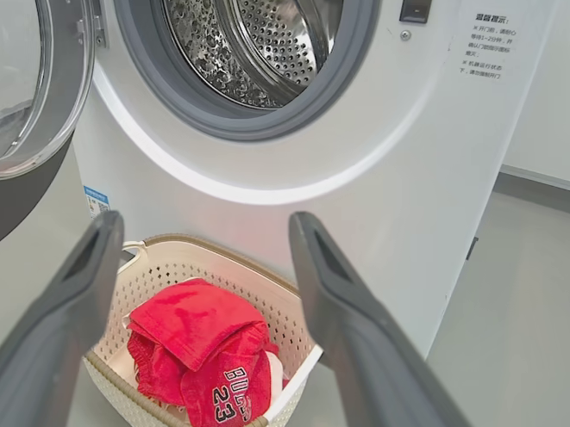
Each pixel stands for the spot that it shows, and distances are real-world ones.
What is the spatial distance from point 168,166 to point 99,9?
0.209 m

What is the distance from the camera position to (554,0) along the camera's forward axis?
322 millimetres

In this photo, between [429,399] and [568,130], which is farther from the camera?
[568,130]

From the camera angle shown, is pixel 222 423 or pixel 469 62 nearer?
pixel 469 62

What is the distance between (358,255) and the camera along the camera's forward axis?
481mm

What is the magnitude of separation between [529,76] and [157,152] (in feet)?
1.302

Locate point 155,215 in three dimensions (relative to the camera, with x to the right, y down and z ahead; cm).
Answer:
(-18.9, 0.3, 60.1)

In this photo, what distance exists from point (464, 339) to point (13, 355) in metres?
0.696

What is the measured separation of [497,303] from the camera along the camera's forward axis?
0.740 metres

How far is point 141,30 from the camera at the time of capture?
1.567 feet

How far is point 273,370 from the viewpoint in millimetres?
493

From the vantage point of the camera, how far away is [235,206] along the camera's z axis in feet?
1.713

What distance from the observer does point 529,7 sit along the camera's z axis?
1.075ft

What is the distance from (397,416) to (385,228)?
394 mm

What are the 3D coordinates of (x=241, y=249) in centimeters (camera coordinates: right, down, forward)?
(-5.8, 4.7, 55.4)

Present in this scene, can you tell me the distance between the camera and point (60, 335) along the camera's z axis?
0.068 metres

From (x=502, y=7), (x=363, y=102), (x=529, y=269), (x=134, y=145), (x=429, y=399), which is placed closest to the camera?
(x=429, y=399)

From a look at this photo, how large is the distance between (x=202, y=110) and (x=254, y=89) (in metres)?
0.070

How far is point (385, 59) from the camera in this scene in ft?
1.308

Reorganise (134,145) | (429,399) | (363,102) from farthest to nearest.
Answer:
(134,145) → (363,102) → (429,399)

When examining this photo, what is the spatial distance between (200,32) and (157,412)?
1.322 feet

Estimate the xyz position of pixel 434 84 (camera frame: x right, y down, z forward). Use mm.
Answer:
(117, -104, 376)

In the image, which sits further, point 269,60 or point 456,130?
point 269,60
